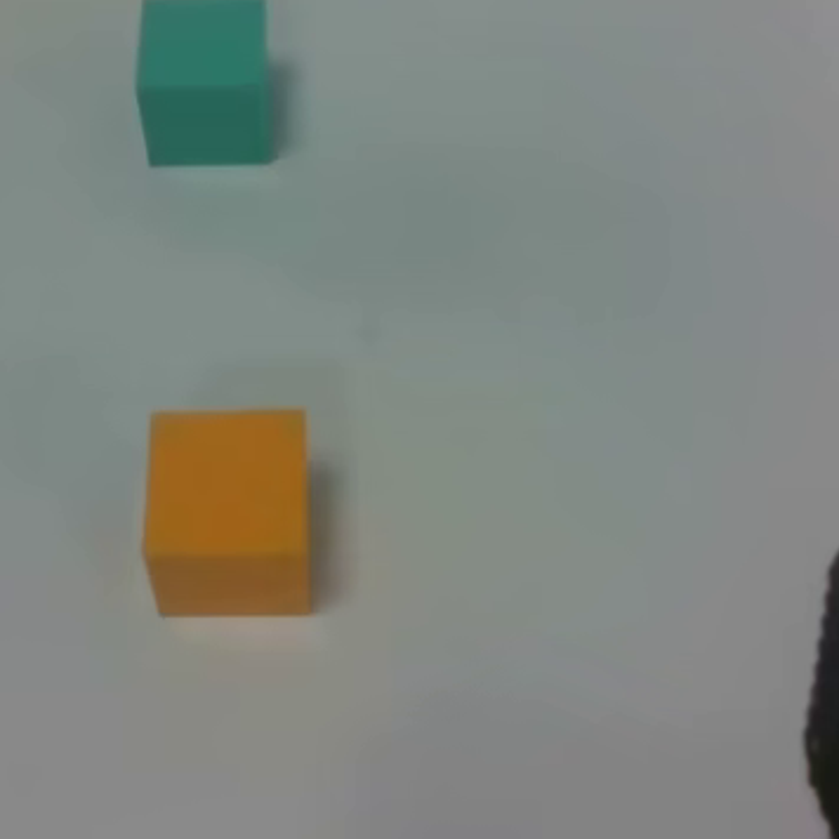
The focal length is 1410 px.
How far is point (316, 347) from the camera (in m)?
0.42
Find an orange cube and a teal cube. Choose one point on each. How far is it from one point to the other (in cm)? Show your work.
Orange cube: pixel (229, 510), depth ≈ 34.9 cm
Teal cube: pixel (206, 78), depth ≈ 44.1 cm
Offset across the image ≈ 12.0 cm
Depth offset = 44.1 - 34.9 = 9.2 cm
Straight-line distance = √(offset across the image² + depth offset²) = √(12.0² + 9.2²) = 15.1 cm
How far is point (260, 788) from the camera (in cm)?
34.3
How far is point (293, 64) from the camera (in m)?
0.50
